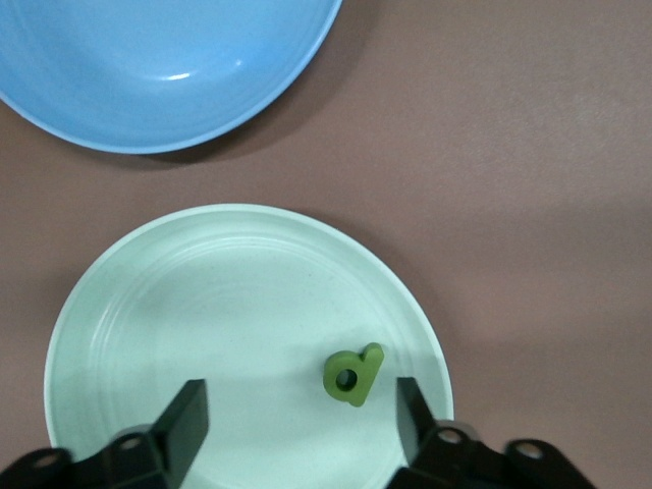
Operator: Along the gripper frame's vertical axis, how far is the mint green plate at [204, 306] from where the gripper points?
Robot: Up 0.9 in
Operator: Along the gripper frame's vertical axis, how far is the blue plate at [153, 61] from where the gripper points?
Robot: Up 5.8 in
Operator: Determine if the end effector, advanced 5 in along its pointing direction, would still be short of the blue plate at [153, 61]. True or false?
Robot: False
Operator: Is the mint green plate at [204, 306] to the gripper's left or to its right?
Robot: Left
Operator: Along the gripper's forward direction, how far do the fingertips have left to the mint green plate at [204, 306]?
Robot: 1.9 in
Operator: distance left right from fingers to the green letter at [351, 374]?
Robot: Right 0.9 in
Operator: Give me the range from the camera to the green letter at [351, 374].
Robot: 7.9 in
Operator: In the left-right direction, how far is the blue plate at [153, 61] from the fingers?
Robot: Left 3.0 in
